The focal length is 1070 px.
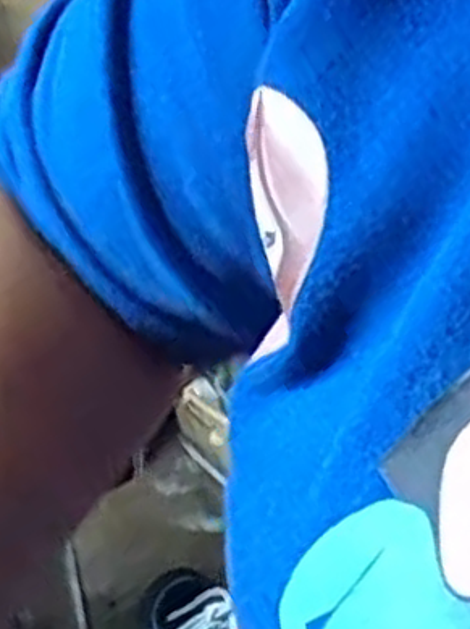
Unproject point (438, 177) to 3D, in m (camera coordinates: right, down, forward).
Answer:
(0.035, -0.023, 0.188)

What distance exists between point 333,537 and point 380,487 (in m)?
0.01

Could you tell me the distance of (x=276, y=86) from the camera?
0.20 m

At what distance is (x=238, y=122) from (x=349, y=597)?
0.12m

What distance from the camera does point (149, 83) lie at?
26.0 cm

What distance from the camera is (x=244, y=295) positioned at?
0.917 feet

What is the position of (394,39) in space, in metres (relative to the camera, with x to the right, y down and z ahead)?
(0.028, -0.047, 0.191)

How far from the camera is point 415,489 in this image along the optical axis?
0.558 feet

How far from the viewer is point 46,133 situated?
299mm

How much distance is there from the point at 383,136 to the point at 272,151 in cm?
2.3

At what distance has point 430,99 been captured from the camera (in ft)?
0.62

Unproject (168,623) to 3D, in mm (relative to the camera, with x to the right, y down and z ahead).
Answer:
(-58, 270, 910)

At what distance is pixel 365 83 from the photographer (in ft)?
0.64

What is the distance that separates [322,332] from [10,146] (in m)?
0.15

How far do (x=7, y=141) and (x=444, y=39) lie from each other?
15.9 centimetres

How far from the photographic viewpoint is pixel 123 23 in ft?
0.86

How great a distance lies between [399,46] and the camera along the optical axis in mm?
191

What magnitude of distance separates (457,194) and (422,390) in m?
0.04
